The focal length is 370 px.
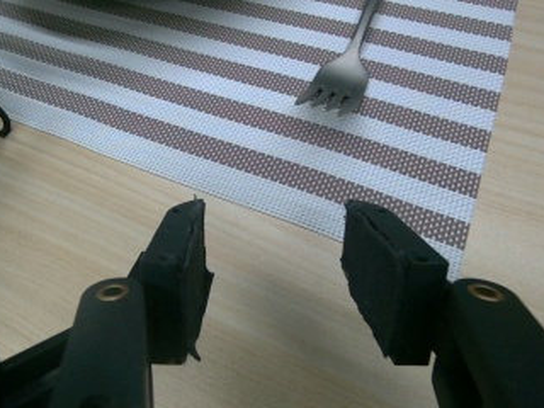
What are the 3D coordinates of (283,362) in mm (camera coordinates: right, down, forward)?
(3, 52, 122)

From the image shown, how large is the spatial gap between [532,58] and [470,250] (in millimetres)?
106

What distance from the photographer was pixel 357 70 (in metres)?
0.17

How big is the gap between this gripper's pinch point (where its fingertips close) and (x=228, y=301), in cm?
3.7

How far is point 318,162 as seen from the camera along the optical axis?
0.508 feet

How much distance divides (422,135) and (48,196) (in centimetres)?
16.1

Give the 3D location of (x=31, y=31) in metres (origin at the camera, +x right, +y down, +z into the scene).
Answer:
(-0.136, -0.098, 0.197)

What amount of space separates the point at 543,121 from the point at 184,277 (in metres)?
0.17

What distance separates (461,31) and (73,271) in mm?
208

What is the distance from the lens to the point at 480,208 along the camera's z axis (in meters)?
0.15

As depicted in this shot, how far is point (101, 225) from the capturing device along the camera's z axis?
0.14 metres

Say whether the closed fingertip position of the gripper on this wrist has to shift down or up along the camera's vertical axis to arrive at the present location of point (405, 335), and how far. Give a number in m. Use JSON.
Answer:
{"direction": "down", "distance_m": 0.019}

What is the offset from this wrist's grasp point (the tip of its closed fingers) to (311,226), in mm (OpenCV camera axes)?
(15, 2, 29)

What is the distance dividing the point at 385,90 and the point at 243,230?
9.2 cm

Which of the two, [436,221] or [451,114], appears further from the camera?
[451,114]

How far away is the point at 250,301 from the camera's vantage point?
130 mm

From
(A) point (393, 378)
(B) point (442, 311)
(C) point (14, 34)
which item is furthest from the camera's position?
(C) point (14, 34)

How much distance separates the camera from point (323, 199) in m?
0.15

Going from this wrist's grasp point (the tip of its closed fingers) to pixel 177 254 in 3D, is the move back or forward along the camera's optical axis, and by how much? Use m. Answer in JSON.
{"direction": "back", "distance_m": 0.044}

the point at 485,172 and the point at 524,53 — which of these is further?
the point at 524,53

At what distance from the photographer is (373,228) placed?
0.277ft

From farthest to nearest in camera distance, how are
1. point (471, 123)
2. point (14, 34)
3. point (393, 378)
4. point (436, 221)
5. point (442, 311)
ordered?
point (14, 34) > point (471, 123) > point (436, 221) > point (393, 378) > point (442, 311)

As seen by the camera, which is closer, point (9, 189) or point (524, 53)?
point (9, 189)

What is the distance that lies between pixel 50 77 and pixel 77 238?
96 millimetres

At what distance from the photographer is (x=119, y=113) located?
0.17 metres

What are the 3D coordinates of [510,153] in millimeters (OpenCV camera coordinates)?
(96, -20, 156)

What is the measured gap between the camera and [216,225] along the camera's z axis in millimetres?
143
